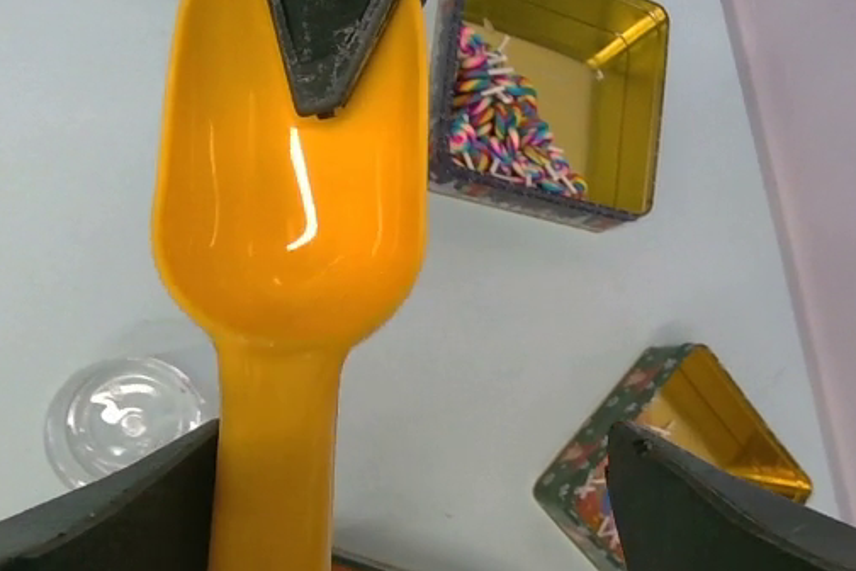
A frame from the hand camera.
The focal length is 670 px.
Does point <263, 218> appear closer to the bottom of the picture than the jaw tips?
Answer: No.
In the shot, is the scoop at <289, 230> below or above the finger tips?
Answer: Above.
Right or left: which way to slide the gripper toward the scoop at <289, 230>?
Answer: Left.
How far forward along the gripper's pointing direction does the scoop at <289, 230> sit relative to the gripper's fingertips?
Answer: ~1.8 in.
